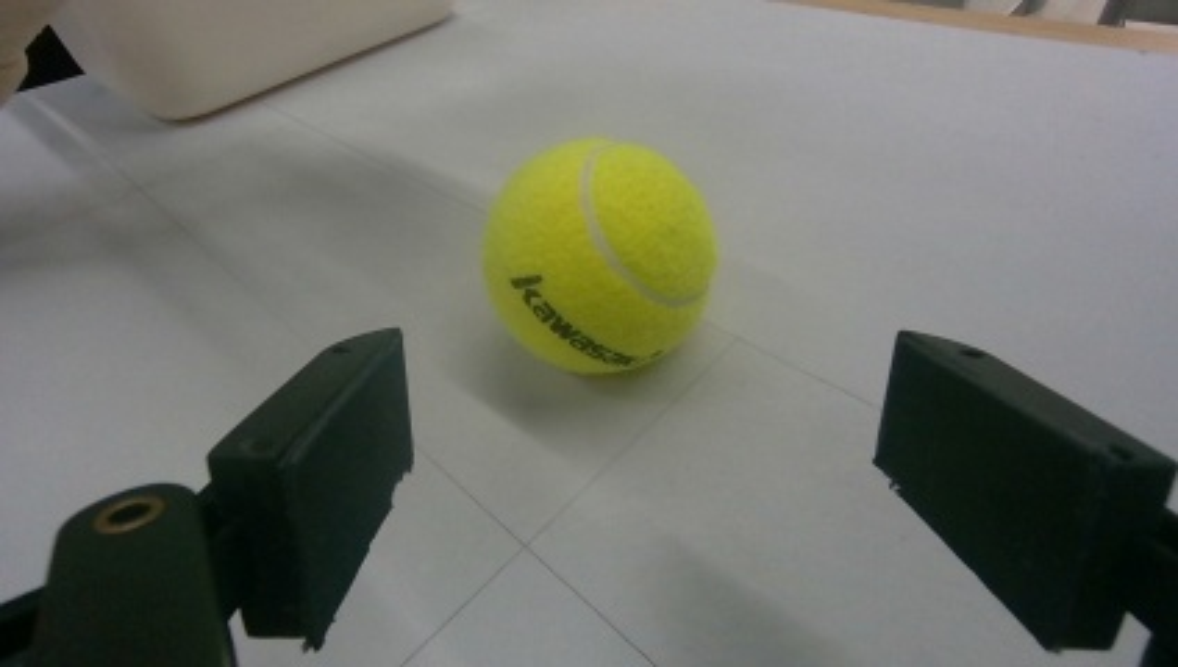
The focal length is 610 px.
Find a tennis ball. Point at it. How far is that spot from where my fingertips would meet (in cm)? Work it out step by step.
Where the fingertips would meet: pixel (635, 368), depth ≈ 11.2 cm
Tennis ball: pixel (598, 243), depth ≈ 14.6 cm
Forward = object depth − fingertip depth = 14.6 − 11.2 = 3.4 cm
Right of the fingertips ≈ -0.6 cm
Down from the fingertips ≈ -2.8 cm
Total distance = √(forward² + right² + down²) = √(3.4² + (-0.6)² + (-2.8)²) = 4.4 cm
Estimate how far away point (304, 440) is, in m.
0.07
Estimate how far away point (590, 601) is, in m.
0.14
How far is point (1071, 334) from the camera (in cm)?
18.2
